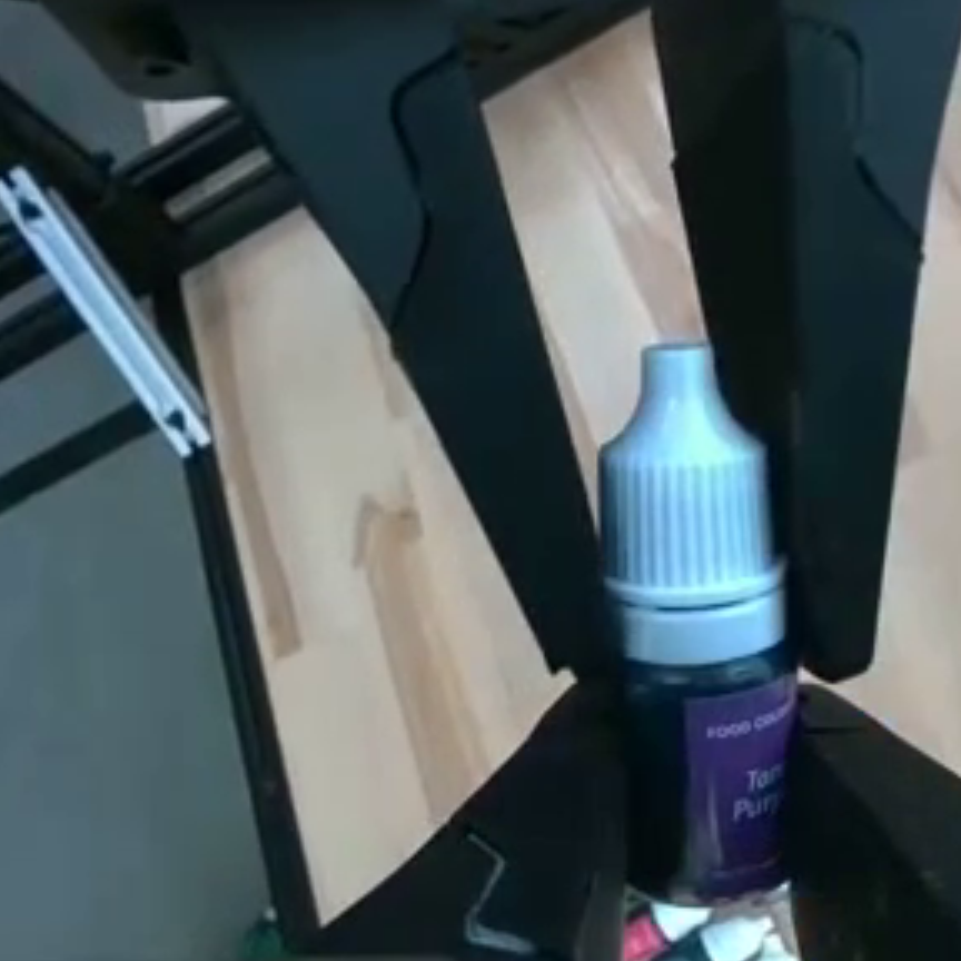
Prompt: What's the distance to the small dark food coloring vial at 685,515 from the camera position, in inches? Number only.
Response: 3.4

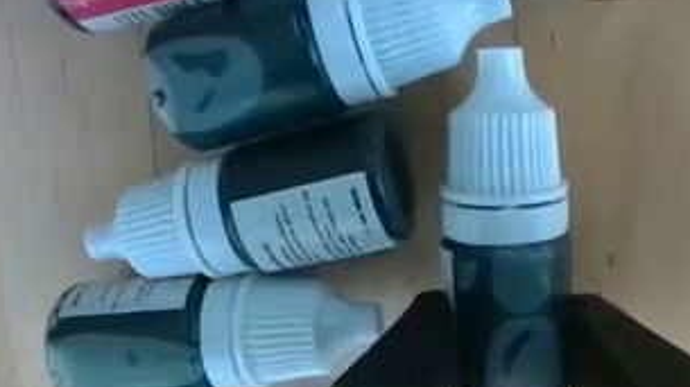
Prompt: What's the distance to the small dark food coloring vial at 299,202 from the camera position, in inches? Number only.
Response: 3.8

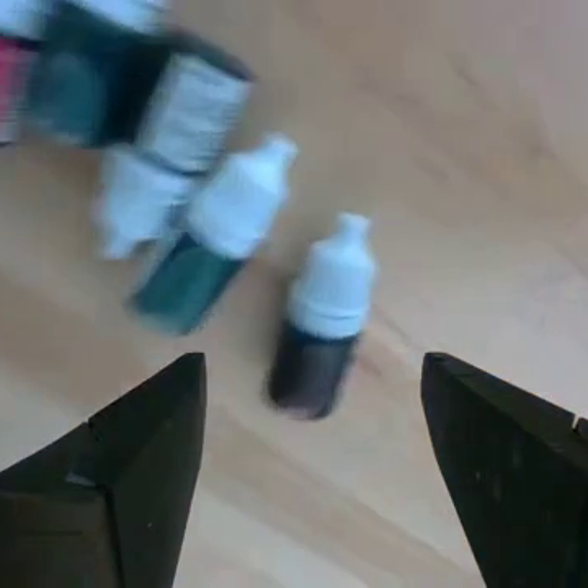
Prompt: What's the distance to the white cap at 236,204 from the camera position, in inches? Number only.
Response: 4.2

